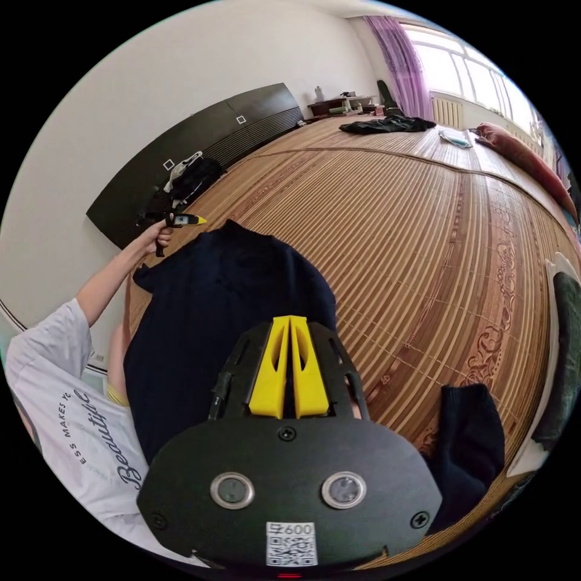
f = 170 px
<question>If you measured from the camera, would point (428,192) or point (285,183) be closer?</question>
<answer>point (428,192)</answer>
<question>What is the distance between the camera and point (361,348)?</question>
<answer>approximately 22.1 centimeters</answer>
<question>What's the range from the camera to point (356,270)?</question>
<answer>approximately 28.2 centimeters</answer>
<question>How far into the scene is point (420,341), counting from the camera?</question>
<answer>approximately 18.7 centimeters</answer>
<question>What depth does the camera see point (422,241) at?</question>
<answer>approximately 25.2 centimeters</answer>
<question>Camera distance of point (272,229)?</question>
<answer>approximately 43.0 centimeters</answer>
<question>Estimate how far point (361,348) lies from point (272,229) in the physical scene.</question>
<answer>approximately 35.9 centimeters</answer>
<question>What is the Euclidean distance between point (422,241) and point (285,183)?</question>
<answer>approximately 50.0 centimeters</answer>
